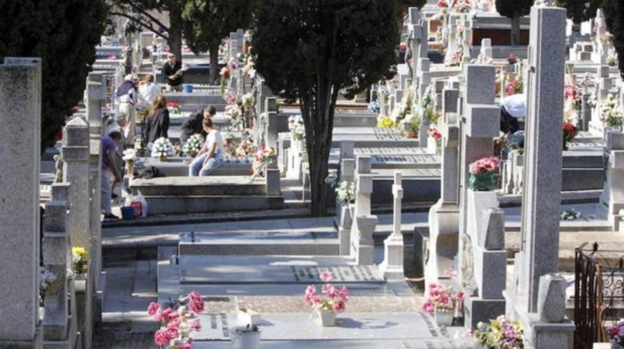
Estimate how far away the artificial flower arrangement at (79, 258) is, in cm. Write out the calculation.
Endpoints: (79, 246), (81, 273)
Real size ≈ 21.6 cm
Size in pixels = √((81 - 79)² + (273 - 246)²) = 27 px
Focal length ≈ 1560 px
Distance from the camera = focal length × real size / size in pixels = 1560 × 21.6 / 27 = 1248.0 cm
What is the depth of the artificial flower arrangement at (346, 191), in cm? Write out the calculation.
Endpoints: (345, 180), (345, 204)
Real size ≈ 26.1 cm
Size in pixels = 204 - 180 = 24 px
Distance from the camera = focal length × real size / size in pixels = 1560 × 26.1 / 24 = 1696.5 cm
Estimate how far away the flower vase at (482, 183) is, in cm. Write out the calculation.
Endpoints: (468, 181), (494, 181)
Real size ≈ 23.1 cm
Size in pixels = 494 - 468 = 26 px
Distance from the camera = focal length × real size / size in pixels = 1560 × 23.1 / 26 = 1386.0 cm
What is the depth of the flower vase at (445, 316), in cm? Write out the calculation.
Endpoints: (433, 316), (453, 316)
Real size ≈ 17.6 cm
Size in pixels = 453 - 433 = 20 px
Distance from the camera = focal length × real size / size in pixels = 1560 × 17.6 / 20 = 1372.8 cm
